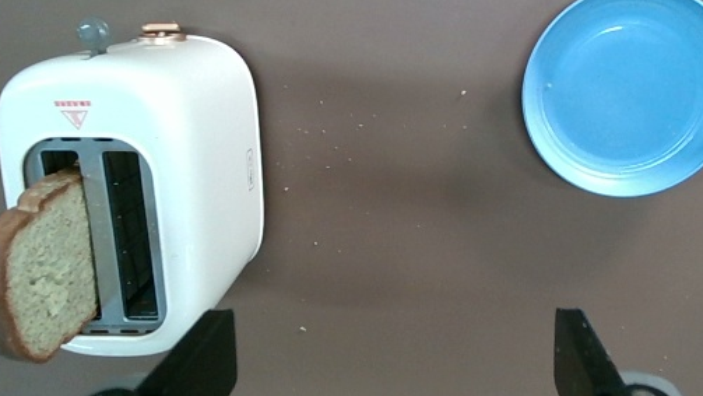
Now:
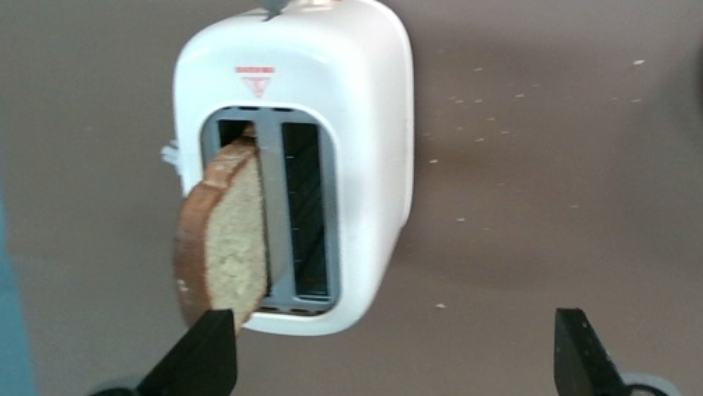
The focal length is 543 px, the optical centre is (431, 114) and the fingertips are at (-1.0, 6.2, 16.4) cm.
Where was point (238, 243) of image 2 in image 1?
[54, 265]
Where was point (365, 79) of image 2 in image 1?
[183, 109]
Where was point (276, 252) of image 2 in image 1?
[103, 275]
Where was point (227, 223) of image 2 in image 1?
[38, 245]
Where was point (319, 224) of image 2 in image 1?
[150, 247]
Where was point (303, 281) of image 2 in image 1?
[139, 304]
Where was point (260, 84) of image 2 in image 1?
[79, 117]
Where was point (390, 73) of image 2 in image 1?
[222, 105]
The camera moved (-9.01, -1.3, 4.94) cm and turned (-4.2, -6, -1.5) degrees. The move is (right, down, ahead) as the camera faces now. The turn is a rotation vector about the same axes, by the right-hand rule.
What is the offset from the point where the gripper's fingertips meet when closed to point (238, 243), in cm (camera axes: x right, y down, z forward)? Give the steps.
Same point in image 1: (54, 265)
Lens distortion: small
With the camera's turn undone = (54, 265) rotated by (4.2, 6, 1.5) degrees = (135, 207)
Shift in x = 135 − 238 = -103 px
Pixels from centre = 135 − 431 = -296 px
Depth = (focal length × move right − pixels from centre × move ahead) ÷ shift = (543 × (-9.01) − (-296) × 4.94) ÷ (-103) = (-4892.43 − (-1462.24)) ÷ (-103) = -3430.19 ÷ (-103) = 33.3 cm
Right of the camera = (x − centre x) × depth ÷ focal length = (238 − 431) × 33.3 ÷ 543 = -11.8 cm
Down from the camera = (y − centre y) × depth ÷ focal length = (243 − 114) × 33.3 ÷ 543 = 7.9 cm
From the fingertips = (right, down, depth) − fingertips = (-11.8, 7.9, 33.3) − (-1.0, 6.2, 16.4) = (-10.8, 1.7, 16.9) cm
Between the fingers? no
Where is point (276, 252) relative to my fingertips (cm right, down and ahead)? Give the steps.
Same point in image 1: (103, 275)
Lens distortion: small
With the camera's turn undone = (103, 275) rotated by (4.2, 6, 1.5) degrees = (178, 218)
Shift in x = 178 − 276 = -98 px
Pixels from centre = 178 − 431 = -253 px
Depth = (focal length × move right − pixels from centre × move ahead) ÷ shift = (543 × (-9.01) − (-253) × 4.94) ÷ (-98) = (-4892.43 − (-1249.82)) ÷ (-98) = -3642.61 ÷ (-98) = 37.2 cm
Right of the camera = (x − centre x) × depth ÷ focal length = (276 − 431) × 37.2 ÷ 543 = -10.6 cm
Down from the camera = (y − centre y) × depth ÷ focal length = (252 − 114) × 37.2 ÷ 543 = 9.5 cm
From the fingertips = (right, down, depth) − fingertips = (-10.6, 9.5, 37.2) − (-1.0, 6.2, 16.4) = (-9.6, 3.3, 20.8) cm
Between the fingers? no
